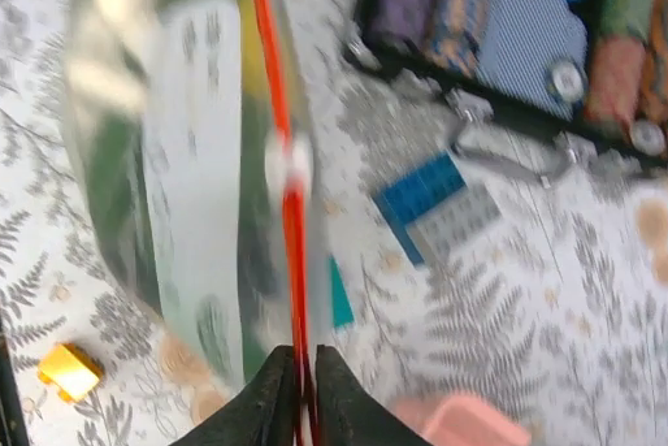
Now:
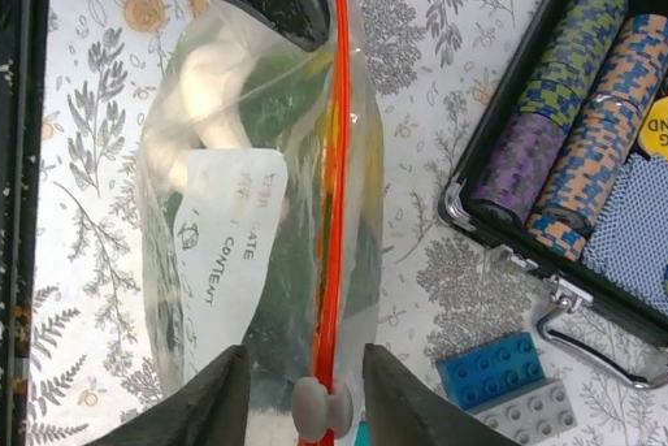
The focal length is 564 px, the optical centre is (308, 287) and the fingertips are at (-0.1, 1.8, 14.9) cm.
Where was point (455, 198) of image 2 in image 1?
[355, 38]
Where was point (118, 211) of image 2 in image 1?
[42, 109]
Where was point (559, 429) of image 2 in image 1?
[488, 224]
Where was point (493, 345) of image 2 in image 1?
[416, 169]
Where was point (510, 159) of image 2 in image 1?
out of view
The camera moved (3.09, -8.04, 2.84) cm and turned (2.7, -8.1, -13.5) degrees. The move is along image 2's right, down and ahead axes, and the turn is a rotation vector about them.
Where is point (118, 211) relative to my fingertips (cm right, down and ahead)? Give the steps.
Same point in image 1: (42, 109)
Lens distortion: small
Corrected for the turn = (42, 109) rotated by (-2.7, 8.1, 13.5) degrees = (178, 101)
Shift in y = 101 - 211 = -110 px
Pixels from centre = 101 - 287 = -186 px
Depth = (focal length * move down - pixels from centre * move ahead) / shift = (564 * (-8.04) - (-186) * 2.84) / (-110) = (-4534.56 - (-528.24)) / (-110) = -4006.32 / (-110) = 36.4 cm
Right of the camera = (x - centre x) * depth / focal length = (118 - 308) * 36.4 / 564 = -12.3 cm
Down from the camera = (y - centre y) * depth / focal length = (211 - 287) * 36.4 / 564 = -4.9 cm
Offset = (right, down, depth) - fingertips = (-12.3, -4.9, 36.4) - (-0.1, 1.8, 14.9) = (-12.2, -6.7, 21.5) cm
If I closed now, would that point be between the fingertips? no
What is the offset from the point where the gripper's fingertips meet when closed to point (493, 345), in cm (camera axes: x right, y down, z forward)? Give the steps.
Same point in image 1: (416, 169)
Lens distortion: small
Corrected for the turn = (416, 169) rotated by (-2.7, 8.1, 13.5) degrees = (522, 231)
Shift in y = 231 - 345 = -114 px
Pixels from centre = 231 - 287 = -56 px
Depth = (focal length * move down - pixels from centre * move ahead) / shift = (564 * (-8.04) - (-56) * 2.84) / (-114) = (-4534.56 - (-159.04)) / (-114) = -4375.52 / (-114) = 38.4 cm
Right of the camera = (x - centre x) * depth / focal length = (493 - 308) * 38.4 / 564 = 12.6 cm
Down from the camera = (y - centre y) * depth / focal length = (345 - 287) * 38.4 / 564 = 3.9 cm
Offset = (right, down, depth) - fingertips = (12.6, 3.9, 38.4) - (-0.1, 1.8, 14.9) = (12.7, 2.1, 23.5) cm
If I closed now, would that point be between the fingertips? no
